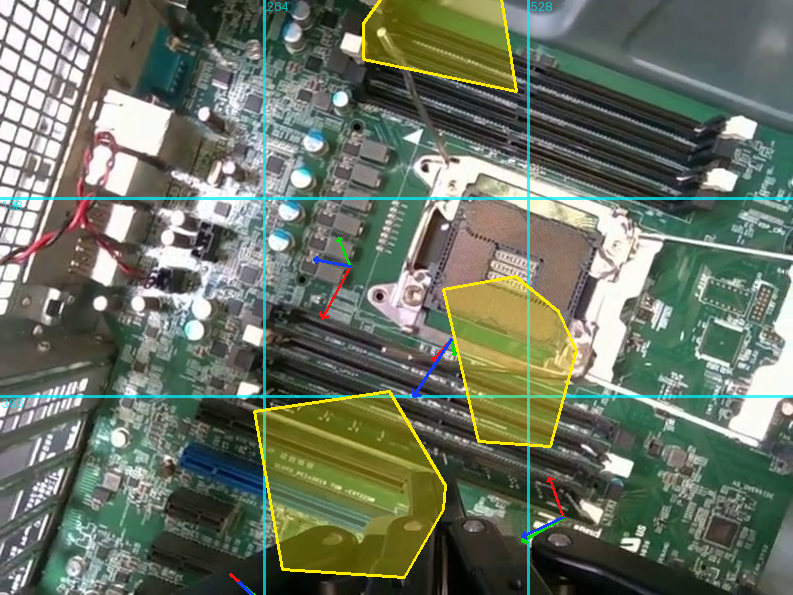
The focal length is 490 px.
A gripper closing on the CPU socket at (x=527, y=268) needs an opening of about 3.4 inches.
